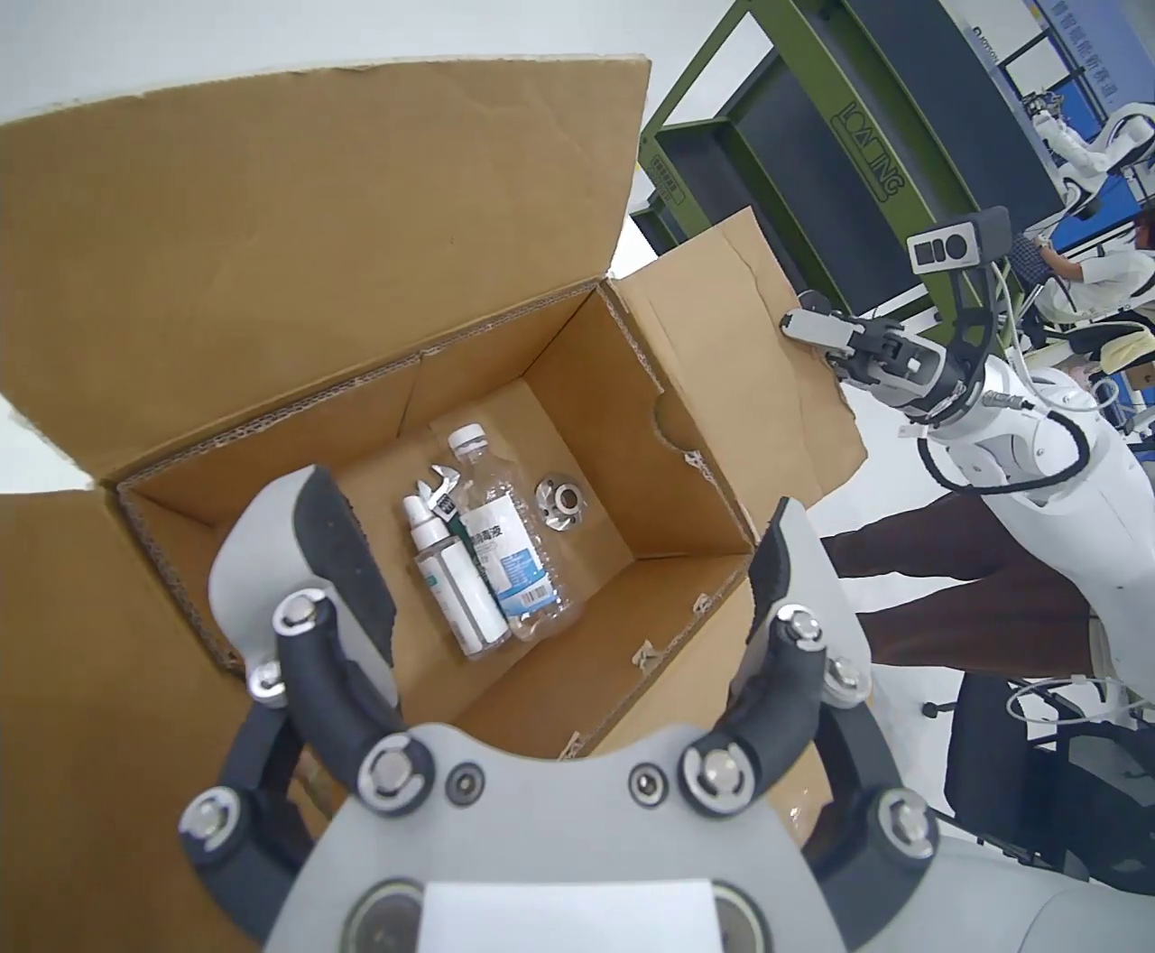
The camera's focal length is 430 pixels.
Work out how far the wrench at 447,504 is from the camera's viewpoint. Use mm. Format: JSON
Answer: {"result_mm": 370}
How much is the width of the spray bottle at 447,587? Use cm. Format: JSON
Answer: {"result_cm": 3.9}
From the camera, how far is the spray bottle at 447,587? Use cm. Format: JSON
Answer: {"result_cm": 33.2}
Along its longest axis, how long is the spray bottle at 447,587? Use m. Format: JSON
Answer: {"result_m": 0.136}
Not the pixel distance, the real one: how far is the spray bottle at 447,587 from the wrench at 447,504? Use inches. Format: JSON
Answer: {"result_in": 2.9}
